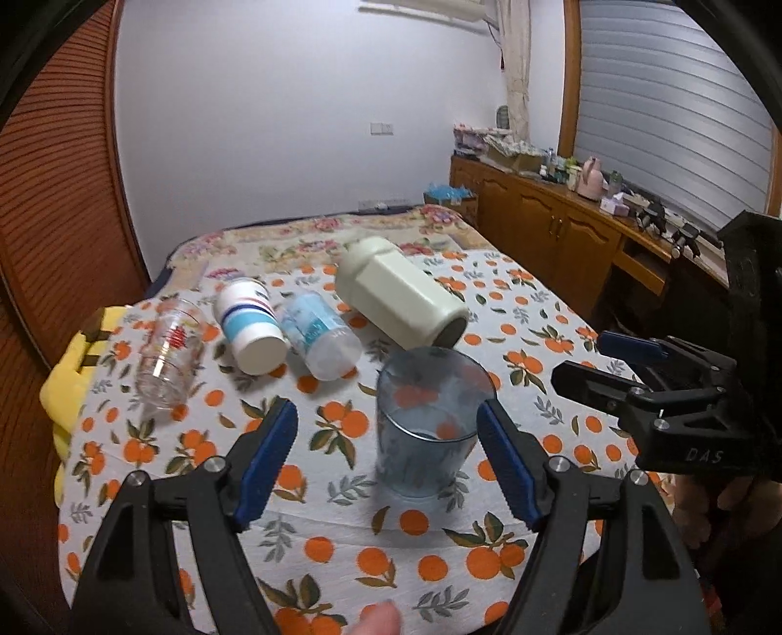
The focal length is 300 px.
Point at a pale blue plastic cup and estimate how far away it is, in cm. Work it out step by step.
Pixel: (319, 337)
Edge pixels: (297, 353), (340, 317)
Size in pixels = sqrt((340 - 297)^2 + (353 - 317)^2) = 56 px
Physical size ≈ 5.1 cm
Distance = focal length * physical size / size in pixels = 300 * 5.1 / 56 = 27.3 cm
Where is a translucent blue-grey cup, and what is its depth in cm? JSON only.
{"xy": [430, 420], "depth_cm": 14.6}
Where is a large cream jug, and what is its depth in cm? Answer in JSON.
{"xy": [403, 298], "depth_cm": 28.3}
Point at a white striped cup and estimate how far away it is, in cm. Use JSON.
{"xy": [249, 325], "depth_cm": 25.9}
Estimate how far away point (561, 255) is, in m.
1.393
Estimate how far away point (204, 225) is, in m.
1.845
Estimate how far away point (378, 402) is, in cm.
15.1
